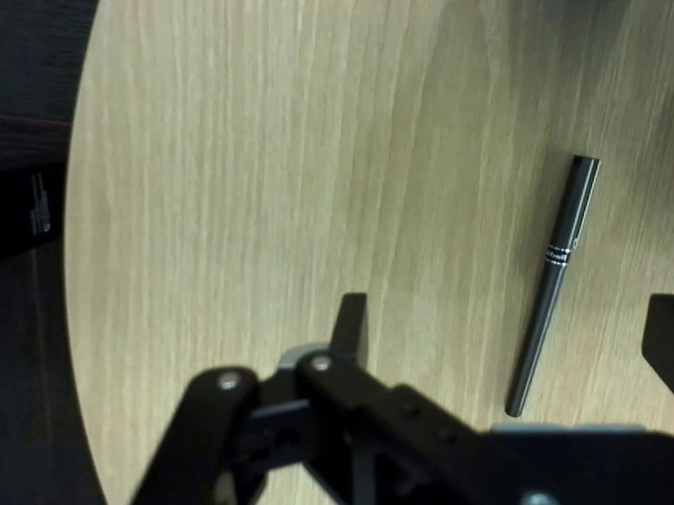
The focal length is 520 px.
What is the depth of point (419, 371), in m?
0.265
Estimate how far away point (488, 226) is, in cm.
24.5
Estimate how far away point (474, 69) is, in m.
0.225
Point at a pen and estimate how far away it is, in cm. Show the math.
Position in the image: (549, 292)
Endpoints: (514, 416), (587, 157)
Apparent size = sqrt((587 - 514)^2 + (416 - 157)^2) = 269 px
True size: about 13.3 cm
Depth = focal length * true size / apparent size = 520 * 13.3 / 269 = 25.7 cm
